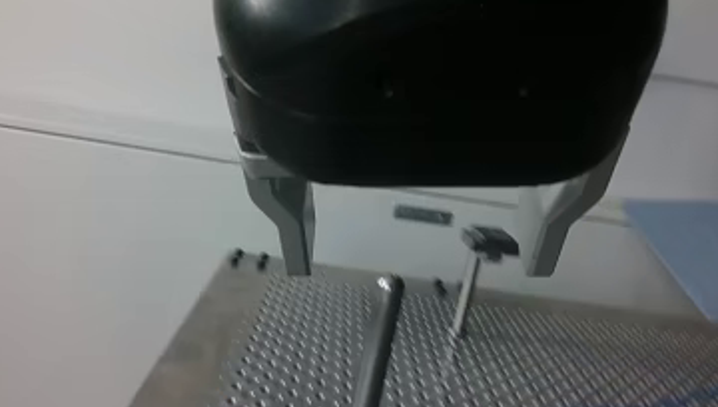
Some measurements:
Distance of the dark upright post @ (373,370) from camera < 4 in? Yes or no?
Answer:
no
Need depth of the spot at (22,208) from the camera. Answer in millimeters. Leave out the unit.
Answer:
1165
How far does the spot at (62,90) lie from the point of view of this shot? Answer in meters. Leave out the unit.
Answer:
1.243
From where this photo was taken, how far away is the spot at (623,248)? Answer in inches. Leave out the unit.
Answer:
47.3
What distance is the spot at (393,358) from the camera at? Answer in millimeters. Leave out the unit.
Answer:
515
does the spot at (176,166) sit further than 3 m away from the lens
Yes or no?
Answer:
no
